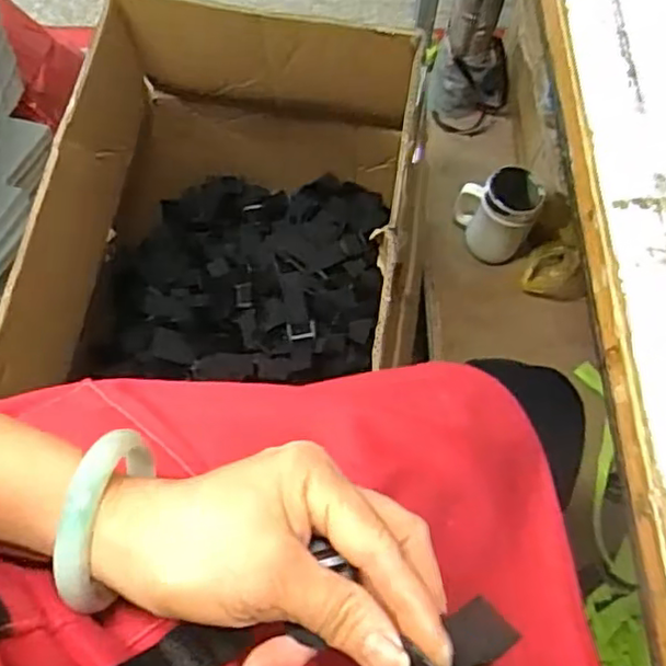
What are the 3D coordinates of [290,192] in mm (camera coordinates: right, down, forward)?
(-64, -214, 1082)

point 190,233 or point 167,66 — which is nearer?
point 167,66

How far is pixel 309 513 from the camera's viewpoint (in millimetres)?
260

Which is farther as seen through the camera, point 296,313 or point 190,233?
point 190,233

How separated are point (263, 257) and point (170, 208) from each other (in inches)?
8.90

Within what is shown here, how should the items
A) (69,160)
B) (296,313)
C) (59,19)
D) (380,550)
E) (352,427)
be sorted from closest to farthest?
1. (380,550)
2. (352,427)
3. (69,160)
4. (296,313)
5. (59,19)

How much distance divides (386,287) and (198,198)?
48.8 centimetres

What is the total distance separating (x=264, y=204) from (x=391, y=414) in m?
0.705

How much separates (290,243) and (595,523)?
0.521m

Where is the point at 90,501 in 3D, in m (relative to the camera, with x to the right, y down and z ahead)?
(-0.089, 0.062, 0.261)

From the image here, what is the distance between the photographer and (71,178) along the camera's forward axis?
29.76 inches

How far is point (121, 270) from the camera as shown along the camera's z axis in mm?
915

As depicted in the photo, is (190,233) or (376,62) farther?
(190,233)

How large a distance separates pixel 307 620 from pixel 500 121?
3.223 ft

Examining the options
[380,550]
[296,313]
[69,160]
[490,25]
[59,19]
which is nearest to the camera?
[380,550]

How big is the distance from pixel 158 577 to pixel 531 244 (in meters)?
0.846

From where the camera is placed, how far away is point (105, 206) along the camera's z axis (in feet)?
2.626

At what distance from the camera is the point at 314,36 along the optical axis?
750 mm

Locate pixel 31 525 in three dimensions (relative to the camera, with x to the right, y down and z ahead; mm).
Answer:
(-109, 69, 257)

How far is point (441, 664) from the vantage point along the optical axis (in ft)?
0.787

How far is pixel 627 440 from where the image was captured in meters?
0.344

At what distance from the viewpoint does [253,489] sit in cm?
26.0

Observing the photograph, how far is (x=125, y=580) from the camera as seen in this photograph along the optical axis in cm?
25.2
